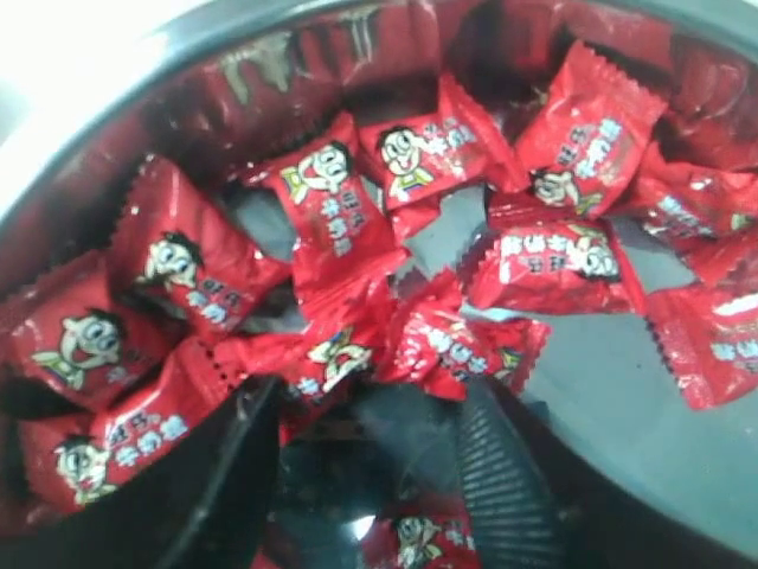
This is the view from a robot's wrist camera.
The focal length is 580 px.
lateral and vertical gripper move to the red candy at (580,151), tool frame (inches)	1.8 right / 1.9 up
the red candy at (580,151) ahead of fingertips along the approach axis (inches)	1.2
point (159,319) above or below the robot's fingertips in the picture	above
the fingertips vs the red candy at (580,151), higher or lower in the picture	lower
